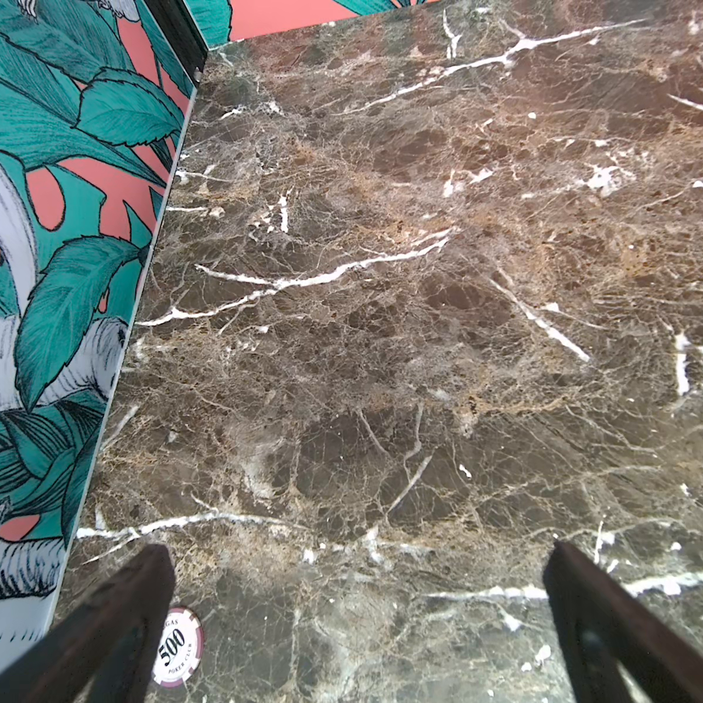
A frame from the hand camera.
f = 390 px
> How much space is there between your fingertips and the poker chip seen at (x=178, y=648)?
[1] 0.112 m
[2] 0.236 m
2
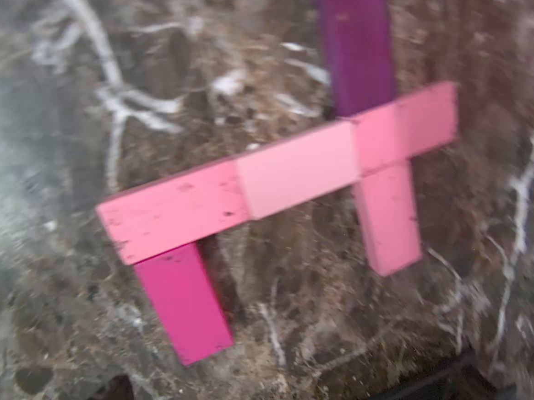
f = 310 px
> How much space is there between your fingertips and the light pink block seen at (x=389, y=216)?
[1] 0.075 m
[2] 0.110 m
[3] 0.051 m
2
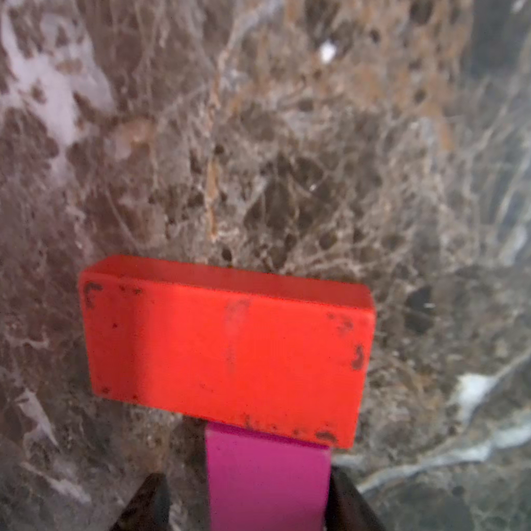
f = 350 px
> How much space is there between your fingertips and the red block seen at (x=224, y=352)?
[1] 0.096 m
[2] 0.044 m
2
